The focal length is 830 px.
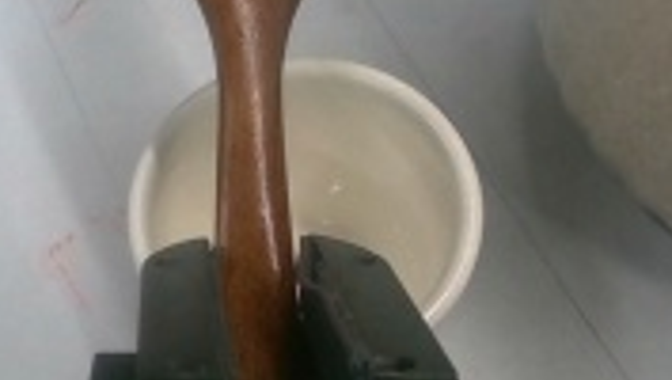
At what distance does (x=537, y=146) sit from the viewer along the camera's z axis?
23.9cm

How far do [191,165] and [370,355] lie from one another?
98 millimetres

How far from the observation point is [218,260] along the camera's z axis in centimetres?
9.5

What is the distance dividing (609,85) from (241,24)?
107 millimetres

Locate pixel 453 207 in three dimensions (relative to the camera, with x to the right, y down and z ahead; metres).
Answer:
(0.020, 0.003, 0.155)

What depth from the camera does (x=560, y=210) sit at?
0.755ft

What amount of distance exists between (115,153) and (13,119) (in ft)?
0.114

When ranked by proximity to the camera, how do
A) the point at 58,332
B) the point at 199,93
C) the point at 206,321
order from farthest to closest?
the point at 58,332 → the point at 199,93 → the point at 206,321

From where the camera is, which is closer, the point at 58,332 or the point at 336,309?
the point at 336,309

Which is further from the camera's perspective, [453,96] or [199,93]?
[453,96]

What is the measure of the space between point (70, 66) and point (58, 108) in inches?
0.60

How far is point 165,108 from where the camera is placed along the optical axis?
24.1cm

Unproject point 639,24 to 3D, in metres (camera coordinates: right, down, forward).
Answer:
(0.057, -0.031, 0.175)

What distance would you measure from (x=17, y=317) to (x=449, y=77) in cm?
13.9

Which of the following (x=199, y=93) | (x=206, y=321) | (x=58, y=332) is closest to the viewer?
(x=206, y=321)

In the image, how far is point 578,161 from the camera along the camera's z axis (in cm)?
23.7

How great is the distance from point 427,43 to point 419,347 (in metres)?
0.186

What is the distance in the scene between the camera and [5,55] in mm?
248

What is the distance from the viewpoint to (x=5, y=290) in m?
0.213

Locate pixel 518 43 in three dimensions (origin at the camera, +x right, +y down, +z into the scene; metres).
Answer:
(0.051, -0.041, 0.255)

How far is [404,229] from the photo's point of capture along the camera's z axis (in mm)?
181

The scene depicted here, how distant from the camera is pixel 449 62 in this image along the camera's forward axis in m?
0.251
